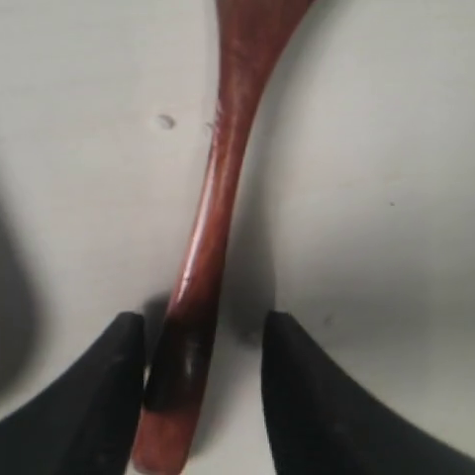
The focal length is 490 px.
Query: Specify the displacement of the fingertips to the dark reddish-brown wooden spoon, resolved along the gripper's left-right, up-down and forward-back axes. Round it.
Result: right 1 cm; up 7 cm; forward 1 cm
